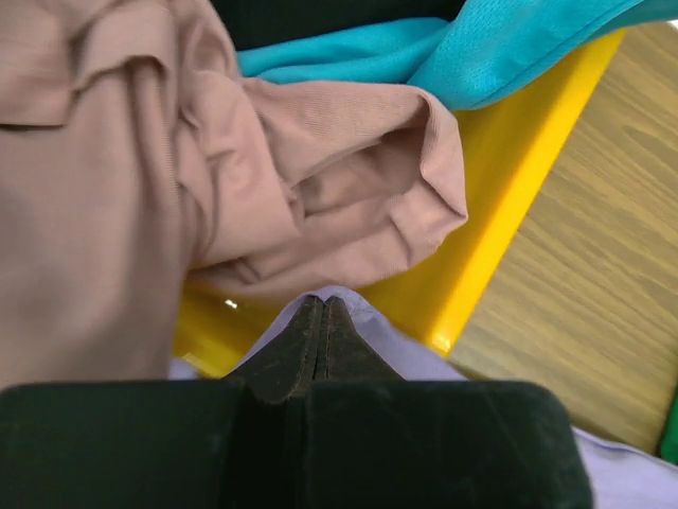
Is it the case that the spot at pixel (x=371, y=200) lies farther from the camera than the spot at pixel (x=140, y=331)? Return a boolean.
Answer:
True
The spot at pixel (x=525, y=326) and the spot at pixel (x=569, y=32): which is further from the camera?
Answer:
The spot at pixel (x=525, y=326)
distance camera the spot at pixel (x=445, y=246)
Answer:
About 17.4cm
Please estimate how far the spot at pixel (x=371, y=200) lies from the spot at pixel (x=445, y=246).
Answer:
About 3.7cm
How far off is the spot at pixel (x=458, y=102) from whoever took this picture?
Answer:
About 14.3cm
